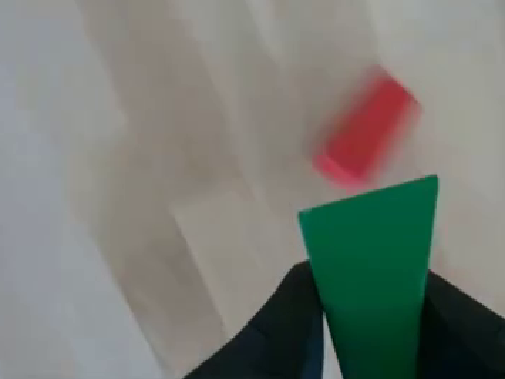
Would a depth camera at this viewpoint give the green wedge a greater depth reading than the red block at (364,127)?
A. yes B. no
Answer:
B
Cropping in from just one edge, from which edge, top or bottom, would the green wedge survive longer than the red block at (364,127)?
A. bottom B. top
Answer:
B
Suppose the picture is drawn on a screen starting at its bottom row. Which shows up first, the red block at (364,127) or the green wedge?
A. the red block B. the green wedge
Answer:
B
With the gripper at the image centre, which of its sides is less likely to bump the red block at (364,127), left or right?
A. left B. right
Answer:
A
